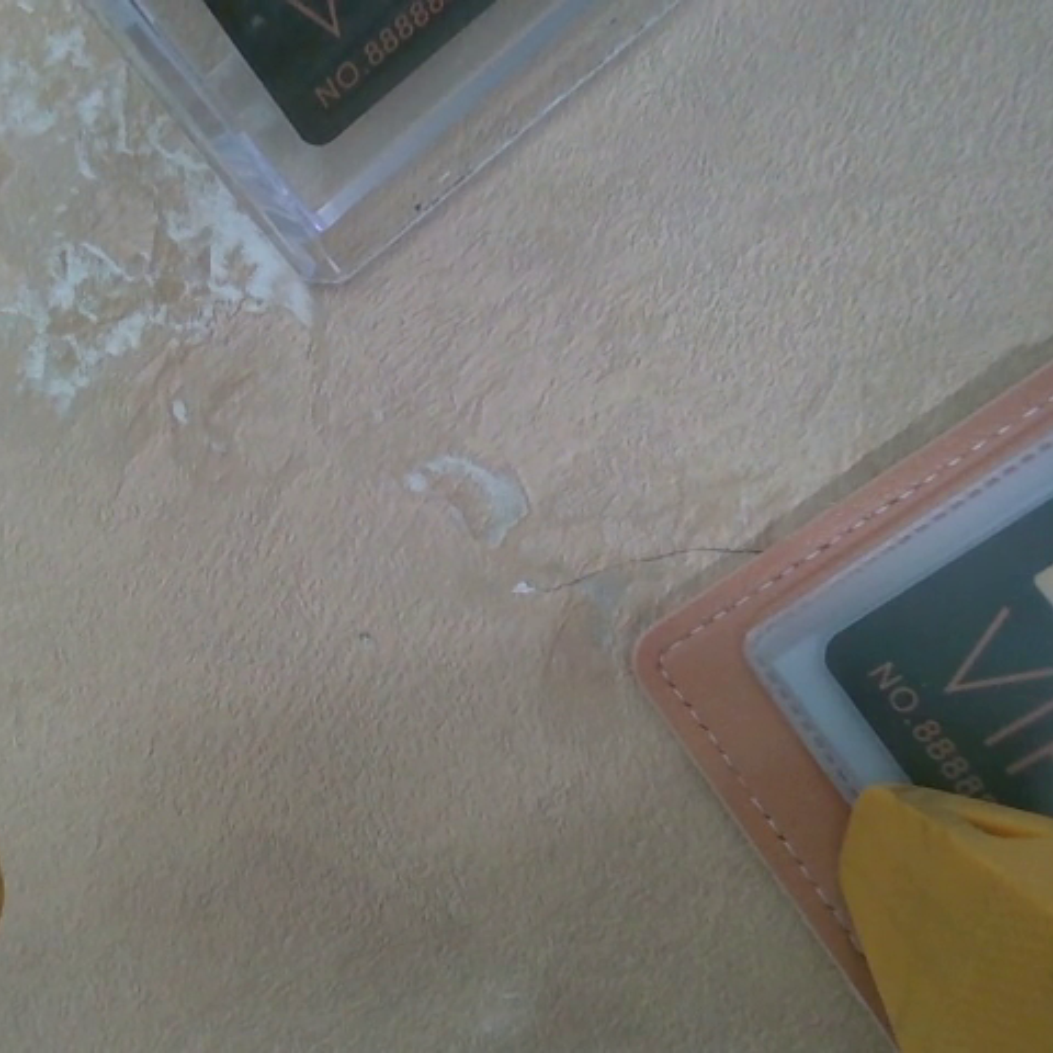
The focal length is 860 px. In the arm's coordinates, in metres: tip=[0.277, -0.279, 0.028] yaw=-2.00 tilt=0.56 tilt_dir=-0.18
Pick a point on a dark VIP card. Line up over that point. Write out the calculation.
Dark VIP card: pixel (327, 55)
Where the gripper would land: (425, 806)
Error right in the picture ≈ -0.009 m
Error up in the picture ≈ 0.086 m
Picture right, in the arm's axes = (cos(yaw), sin(yaw)) = (cos(-2.00), sin(-2.00)) = (-0.416, -0.909)
Picture up, in the arm's axes = (-sin(yaw), cos(yaw)) = (0.909, -0.416)
Move = error right * picture right + error up * picture up = -0.009 * (-0.416, -0.909) + 0.086 * (0.909, -0.416) = (0.082, -0.028) m
Target = tip + move = (0.277, -0.279) + (0.082, -0.028) = (0.359, -0.307) m
Distance to move = sqrt(0.082^2 + (-0.028)^2) = 0.087 m
Lined up before the move (within 0.02 m)? 0.087 >= 0.02, so no
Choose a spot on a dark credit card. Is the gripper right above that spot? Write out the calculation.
Dark credit card: pixel (979, 674)
Where the gripper would land: (425, 806)
Error right in the picture ≈ 0.061 m
Error up in the picture ≈ 0.018 m
Picture right, in the arm's axes = (cos(yaw), sin(yaw)) = (cos(-2.00), sin(-2.00)) = (-0.416, -0.909)
Picture up, in the arm's axes = (-sin(yaw), cos(yaw)) = (0.909, -0.416)
Move = error right * picture right + error up * picture up = 0.061 * (-0.416, -0.909) + 0.018 * (0.909, -0.416) = (-0.009, -0.063) m
Target = tip + move = (0.277, -0.279) + (-0.009, -0.063) = (0.268, -0.342) m
Distance to move = sqrt((-0.009)^2 + (-0.063)^2) = 0.064 m
Lined up (within 0.02 m)? 0.064 >= 0.02, so no
